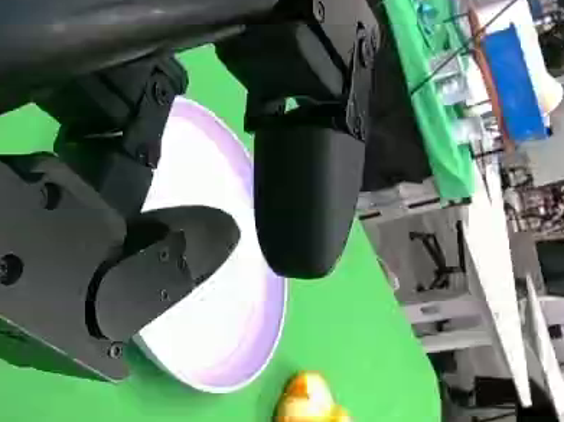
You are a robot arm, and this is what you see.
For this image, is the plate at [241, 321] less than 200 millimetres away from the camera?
No
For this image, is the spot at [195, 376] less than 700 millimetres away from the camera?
Yes
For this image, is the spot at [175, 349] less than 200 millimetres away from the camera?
No
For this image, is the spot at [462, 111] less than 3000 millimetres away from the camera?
Yes
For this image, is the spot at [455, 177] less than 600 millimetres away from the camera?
No
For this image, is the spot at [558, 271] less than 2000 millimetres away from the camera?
No
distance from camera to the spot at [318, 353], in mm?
Maybe 523 millimetres.
